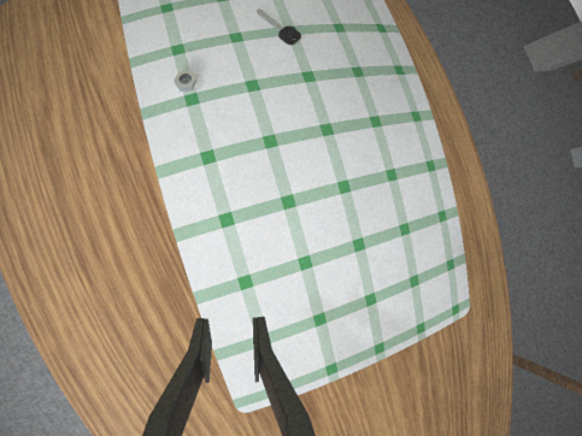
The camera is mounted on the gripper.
How far is the nut laterally from where the fingertips are (centimeters)? Leave out the unit. Count right as positive.
-4.2
How far do I shift left or right to line up with the key (centimeters)? Leave out the unit. Positive means right.
+4.6
From the jaws, how far left or right is pixel [398, 88] (centimeters)? Leave out the unit. Positive means right.
+16.1
Measure the sideways offset of pixel [9, 63] from the jaws. I need it in centimeters. Leave out the unit. Count right as positive.
-22.0
Does pixel [372, 379] appear on the left or right relative to the tool tip?
right
How far forward must the end effector still travel before its fingertips come level with the nut (centimeters)? Leave out the unit.
16.2
What's the approach distance from the fingertips to the key (centimeters)? Leave out the unit.
19.9
